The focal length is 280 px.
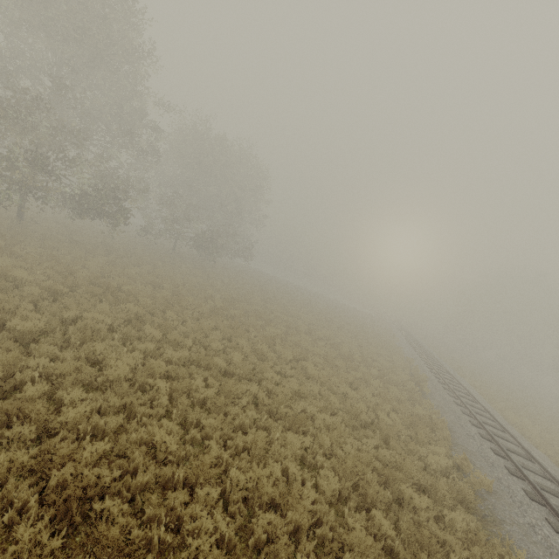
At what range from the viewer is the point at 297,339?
1789cm

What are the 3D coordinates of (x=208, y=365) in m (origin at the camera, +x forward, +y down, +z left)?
(10.30, 3.17, 2.62)

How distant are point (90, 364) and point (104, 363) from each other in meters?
0.35

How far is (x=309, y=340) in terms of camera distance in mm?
18578

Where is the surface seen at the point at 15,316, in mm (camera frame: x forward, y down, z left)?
(8375, 1112, 7917)

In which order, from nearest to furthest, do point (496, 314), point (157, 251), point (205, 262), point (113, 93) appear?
point (113, 93) < point (157, 251) < point (205, 262) < point (496, 314)

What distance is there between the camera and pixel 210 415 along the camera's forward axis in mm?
7312

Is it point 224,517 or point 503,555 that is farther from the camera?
point 503,555

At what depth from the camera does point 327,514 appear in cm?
607

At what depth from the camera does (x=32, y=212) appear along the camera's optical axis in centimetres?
2483

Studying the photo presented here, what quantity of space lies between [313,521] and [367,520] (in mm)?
1610

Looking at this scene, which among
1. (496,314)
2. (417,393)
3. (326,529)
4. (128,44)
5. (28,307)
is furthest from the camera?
(496,314)

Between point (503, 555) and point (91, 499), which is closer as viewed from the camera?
point (91, 499)

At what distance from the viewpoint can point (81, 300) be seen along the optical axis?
11227 mm

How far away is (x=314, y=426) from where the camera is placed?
914 cm

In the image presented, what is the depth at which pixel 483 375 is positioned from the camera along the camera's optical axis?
32156mm

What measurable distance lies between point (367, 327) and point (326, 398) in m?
25.3

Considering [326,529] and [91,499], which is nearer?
[91,499]

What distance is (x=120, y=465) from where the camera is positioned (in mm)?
5320

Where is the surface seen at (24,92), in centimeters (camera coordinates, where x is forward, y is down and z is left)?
(1423, -954, 1296)

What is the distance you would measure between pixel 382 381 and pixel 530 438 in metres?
9.70
